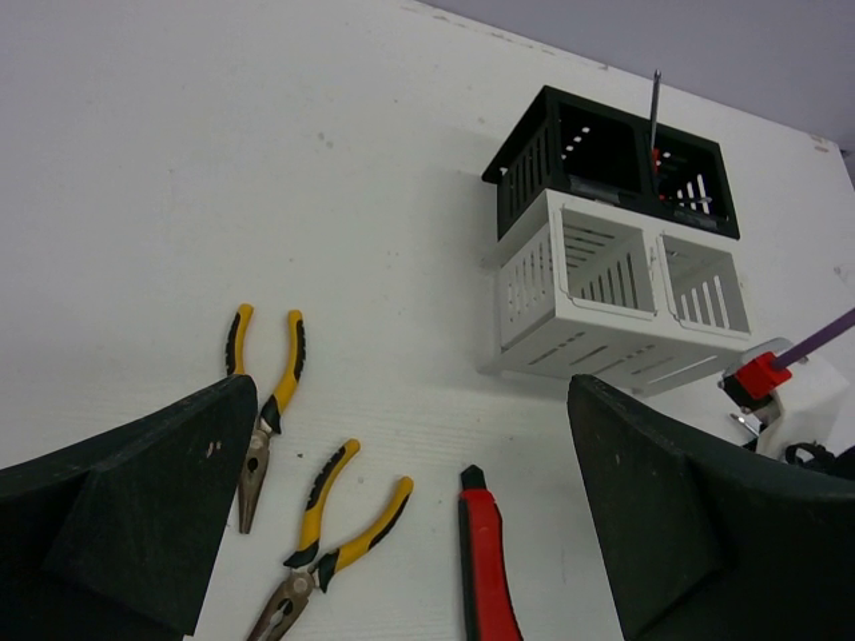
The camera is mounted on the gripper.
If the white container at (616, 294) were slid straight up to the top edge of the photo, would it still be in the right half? Yes
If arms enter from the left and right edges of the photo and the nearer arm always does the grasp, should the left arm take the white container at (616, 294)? No
